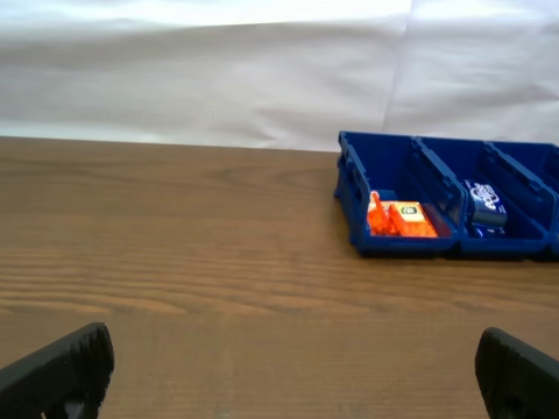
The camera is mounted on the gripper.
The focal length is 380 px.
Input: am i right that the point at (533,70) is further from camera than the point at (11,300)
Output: Yes
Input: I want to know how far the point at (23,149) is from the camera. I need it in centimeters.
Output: 55.5
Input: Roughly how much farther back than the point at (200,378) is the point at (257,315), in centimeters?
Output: 5.1
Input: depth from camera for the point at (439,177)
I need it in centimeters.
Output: 40.4
